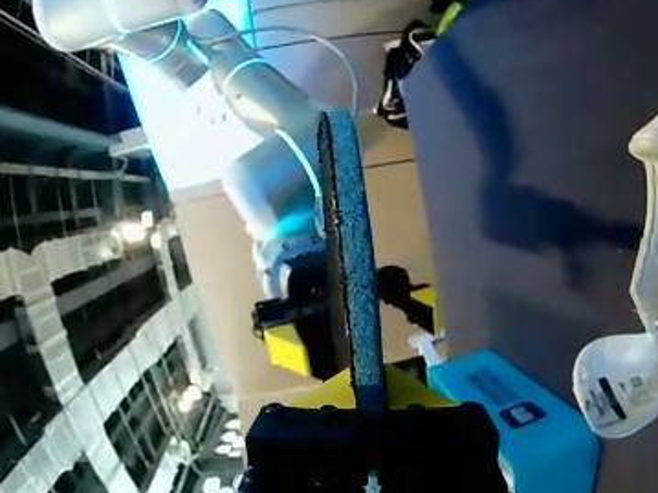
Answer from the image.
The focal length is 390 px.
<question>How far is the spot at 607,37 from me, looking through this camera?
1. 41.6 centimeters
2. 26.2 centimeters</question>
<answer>2</answer>
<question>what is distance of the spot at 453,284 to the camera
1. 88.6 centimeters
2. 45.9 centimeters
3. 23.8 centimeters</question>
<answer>1</answer>
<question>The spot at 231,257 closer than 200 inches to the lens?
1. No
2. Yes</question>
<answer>2</answer>
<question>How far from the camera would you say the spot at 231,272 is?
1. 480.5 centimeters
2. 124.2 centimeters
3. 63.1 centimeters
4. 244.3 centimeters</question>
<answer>4</answer>
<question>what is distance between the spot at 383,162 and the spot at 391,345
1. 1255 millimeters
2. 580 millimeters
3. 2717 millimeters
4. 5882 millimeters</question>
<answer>1</answer>
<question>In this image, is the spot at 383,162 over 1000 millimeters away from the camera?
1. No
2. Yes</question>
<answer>2</answer>
